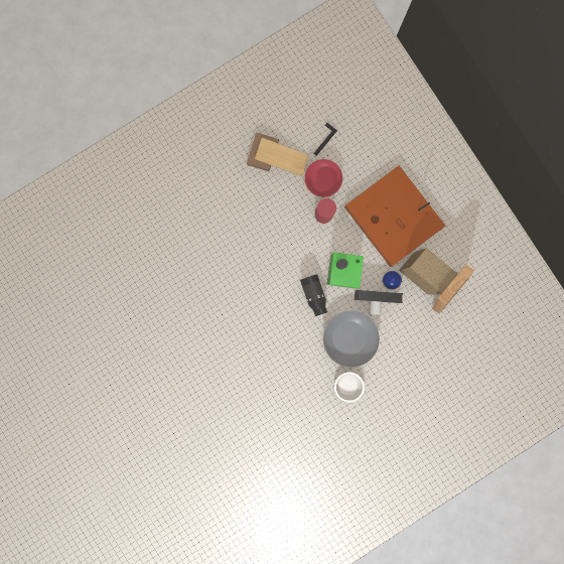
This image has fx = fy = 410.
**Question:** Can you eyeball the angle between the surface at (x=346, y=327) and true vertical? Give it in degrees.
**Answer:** 90 degrees

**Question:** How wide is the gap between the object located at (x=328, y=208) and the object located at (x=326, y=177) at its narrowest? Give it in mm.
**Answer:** 13 millimeters

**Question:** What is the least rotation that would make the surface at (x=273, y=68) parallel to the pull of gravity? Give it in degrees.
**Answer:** 90 degrees

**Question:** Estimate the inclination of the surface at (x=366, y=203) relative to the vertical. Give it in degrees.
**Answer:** 90 degrees

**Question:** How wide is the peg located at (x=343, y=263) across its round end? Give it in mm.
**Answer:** 21 millimeters

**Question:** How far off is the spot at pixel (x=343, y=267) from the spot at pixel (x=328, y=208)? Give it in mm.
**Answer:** 136 millimeters

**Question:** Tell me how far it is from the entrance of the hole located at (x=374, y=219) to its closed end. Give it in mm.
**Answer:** 19 millimeters

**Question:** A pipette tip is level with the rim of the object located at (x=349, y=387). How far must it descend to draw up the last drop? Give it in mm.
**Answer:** 19 millimeters

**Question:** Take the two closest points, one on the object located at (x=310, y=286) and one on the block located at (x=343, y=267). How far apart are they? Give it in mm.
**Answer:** 14 millimeters

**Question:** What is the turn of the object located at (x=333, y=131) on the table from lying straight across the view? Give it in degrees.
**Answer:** 51 degrees

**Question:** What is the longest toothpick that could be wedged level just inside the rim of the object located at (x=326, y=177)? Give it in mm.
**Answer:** 86 millimeters

